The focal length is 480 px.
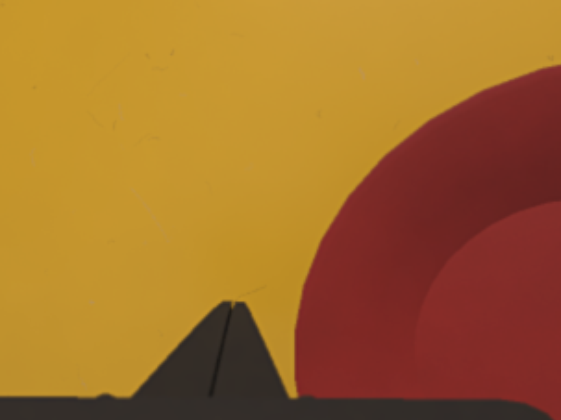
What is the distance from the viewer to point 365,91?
140 millimetres

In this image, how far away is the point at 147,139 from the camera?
6.04 inches

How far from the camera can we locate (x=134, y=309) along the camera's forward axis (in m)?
0.163

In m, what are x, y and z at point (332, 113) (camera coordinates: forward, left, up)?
(0.143, -0.015, 0.028)

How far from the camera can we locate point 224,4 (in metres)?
0.144

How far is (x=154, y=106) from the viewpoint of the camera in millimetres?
152

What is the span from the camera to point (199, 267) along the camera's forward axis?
15.6 cm

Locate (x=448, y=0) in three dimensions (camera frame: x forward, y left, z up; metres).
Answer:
(0.134, -0.046, 0.056)

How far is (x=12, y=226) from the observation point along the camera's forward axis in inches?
6.55

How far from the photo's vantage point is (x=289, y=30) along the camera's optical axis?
0.465ft

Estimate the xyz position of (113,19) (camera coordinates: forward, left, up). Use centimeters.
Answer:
(15.0, 5.2, 5.9)

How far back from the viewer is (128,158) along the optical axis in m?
0.155
